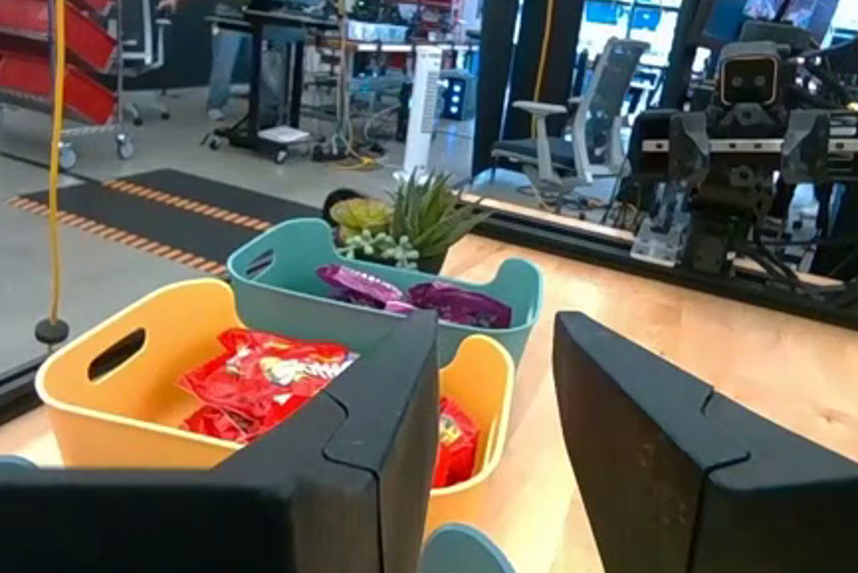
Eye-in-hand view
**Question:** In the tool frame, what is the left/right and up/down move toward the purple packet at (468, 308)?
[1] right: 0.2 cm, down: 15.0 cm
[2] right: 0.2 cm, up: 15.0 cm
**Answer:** 1

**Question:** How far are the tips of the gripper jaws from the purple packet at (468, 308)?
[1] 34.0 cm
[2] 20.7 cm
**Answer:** 1

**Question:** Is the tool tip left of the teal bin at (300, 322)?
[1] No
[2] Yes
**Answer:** 1

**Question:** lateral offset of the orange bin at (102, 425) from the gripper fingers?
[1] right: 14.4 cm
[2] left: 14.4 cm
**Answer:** 2

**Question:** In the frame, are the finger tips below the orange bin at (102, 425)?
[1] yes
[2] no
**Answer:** 2

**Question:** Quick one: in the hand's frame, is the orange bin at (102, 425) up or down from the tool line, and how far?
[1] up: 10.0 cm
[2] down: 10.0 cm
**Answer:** 2

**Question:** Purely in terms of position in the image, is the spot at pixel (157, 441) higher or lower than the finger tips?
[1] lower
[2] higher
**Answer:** 1

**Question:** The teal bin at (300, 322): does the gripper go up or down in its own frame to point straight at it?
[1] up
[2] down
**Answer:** 2

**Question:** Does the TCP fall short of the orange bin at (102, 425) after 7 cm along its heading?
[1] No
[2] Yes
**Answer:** 2

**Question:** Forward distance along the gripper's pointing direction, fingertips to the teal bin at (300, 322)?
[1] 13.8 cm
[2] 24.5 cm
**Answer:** 2

